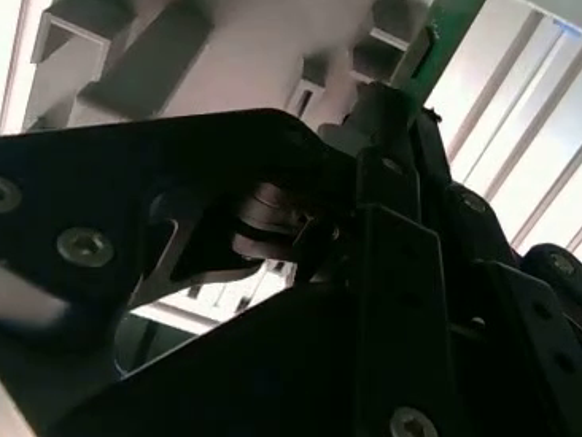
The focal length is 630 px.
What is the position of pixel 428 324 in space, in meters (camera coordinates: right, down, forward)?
(0.018, 0.014, 0.082)

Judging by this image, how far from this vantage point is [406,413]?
0.069m

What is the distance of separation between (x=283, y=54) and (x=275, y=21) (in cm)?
2.1

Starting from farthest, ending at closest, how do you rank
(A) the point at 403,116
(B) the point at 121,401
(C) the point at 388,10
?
1. (C) the point at 388,10
2. (A) the point at 403,116
3. (B) the point at 121,401

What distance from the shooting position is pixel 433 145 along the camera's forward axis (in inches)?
5.76

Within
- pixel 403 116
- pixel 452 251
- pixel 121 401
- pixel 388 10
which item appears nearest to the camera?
pixel 121 401

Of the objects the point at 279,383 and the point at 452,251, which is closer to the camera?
the point at 279,383

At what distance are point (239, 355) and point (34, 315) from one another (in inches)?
0.91

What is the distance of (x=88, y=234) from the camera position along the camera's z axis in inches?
3.14

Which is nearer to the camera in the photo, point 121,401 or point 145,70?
point 121,401

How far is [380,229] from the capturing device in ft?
0.315

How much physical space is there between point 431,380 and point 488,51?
0.332 m

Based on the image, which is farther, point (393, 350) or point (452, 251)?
point (452, 251)

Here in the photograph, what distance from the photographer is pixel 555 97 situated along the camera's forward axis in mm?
378

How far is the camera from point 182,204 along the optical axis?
0.097m

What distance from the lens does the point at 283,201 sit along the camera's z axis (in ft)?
0.362

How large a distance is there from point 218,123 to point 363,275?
0.130 feet

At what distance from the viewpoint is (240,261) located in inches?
4.48

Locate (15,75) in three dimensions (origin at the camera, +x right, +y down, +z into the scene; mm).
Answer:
(-175, -92, 411)

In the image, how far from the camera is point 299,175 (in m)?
0.110

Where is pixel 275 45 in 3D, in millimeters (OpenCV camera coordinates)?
(-9, -104, 372)

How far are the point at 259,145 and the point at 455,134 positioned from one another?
31.6 centimetres
